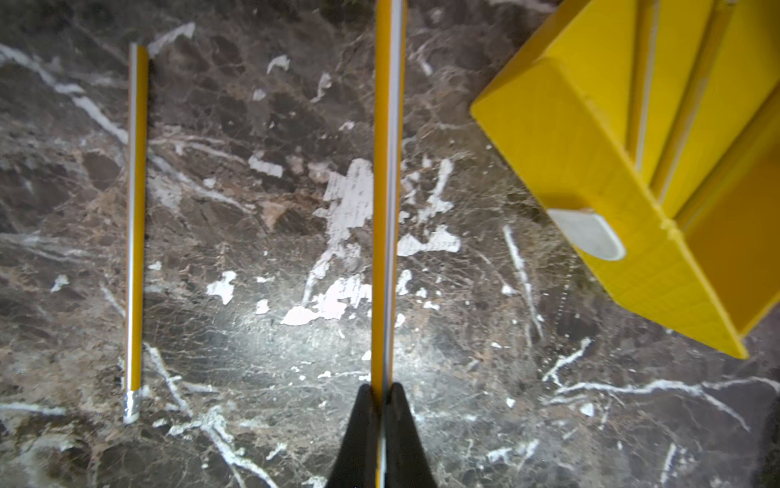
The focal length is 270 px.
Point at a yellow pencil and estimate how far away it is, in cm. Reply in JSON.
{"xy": [139, 58], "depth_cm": 13.2}
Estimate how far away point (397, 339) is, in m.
0.18
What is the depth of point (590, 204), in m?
0.14
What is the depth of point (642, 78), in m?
0.18
